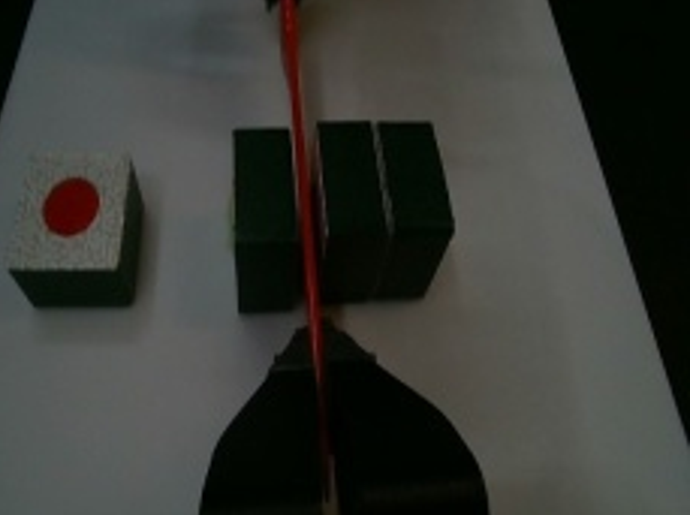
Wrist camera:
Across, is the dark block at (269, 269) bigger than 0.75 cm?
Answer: yes
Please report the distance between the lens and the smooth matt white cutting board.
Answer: approx. 15.4 cm
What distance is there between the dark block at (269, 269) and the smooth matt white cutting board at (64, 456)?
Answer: approx. 8.3 cm
